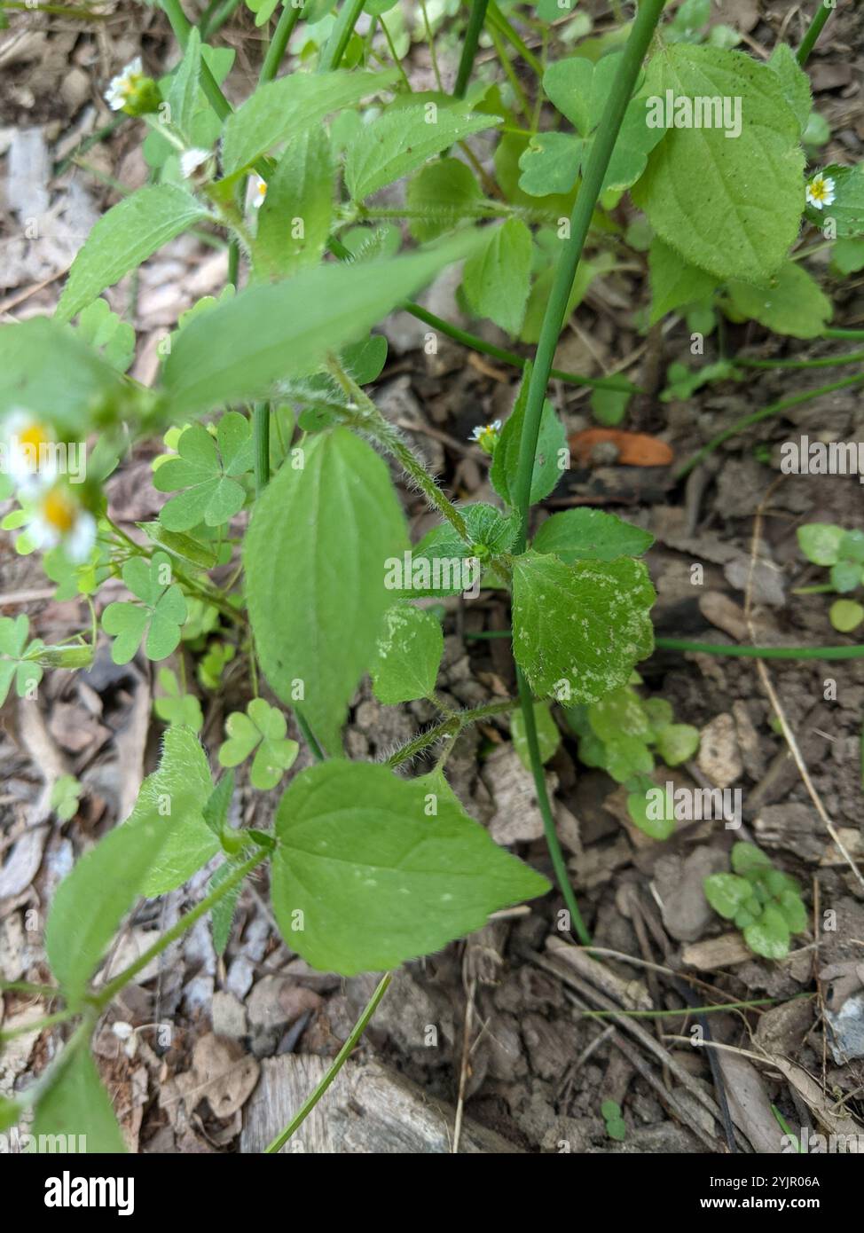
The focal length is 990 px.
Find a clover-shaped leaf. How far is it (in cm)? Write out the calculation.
Pixel: (206, 475)
Edge pixels: (173, 530), (240, 414)
Size in the image = √((240 − 173)² + (530 − 414)²) = 134 px
Actual size ≈ 2.7 cm
Distance from the camera = focal length × actual size / size in the image = 990 × 2.7 / 134 = 19.9 cm
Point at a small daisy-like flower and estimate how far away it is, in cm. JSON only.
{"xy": [62, 523], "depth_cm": 11.0}
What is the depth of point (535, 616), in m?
0.167
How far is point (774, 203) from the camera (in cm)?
17.2
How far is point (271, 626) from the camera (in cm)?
12.0
